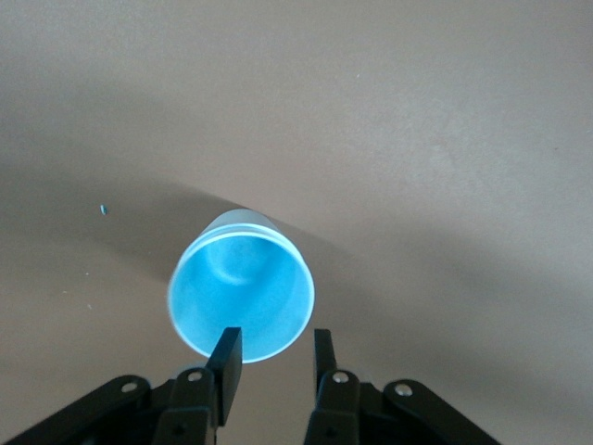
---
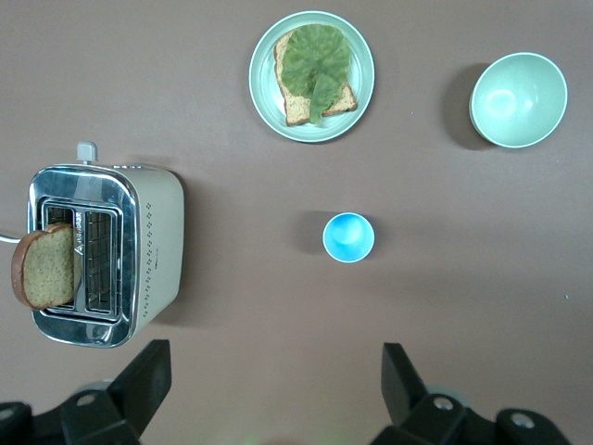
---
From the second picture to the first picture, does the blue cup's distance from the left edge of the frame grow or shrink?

shrink

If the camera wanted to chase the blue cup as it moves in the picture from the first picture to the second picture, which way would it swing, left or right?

right

